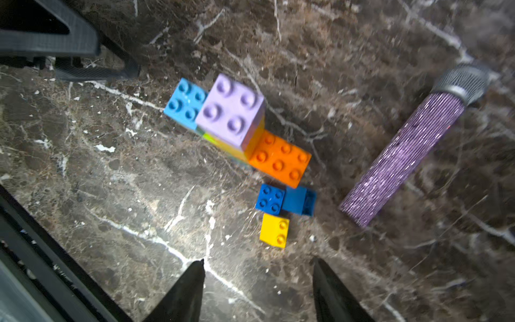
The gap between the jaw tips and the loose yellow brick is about 5.2 in.
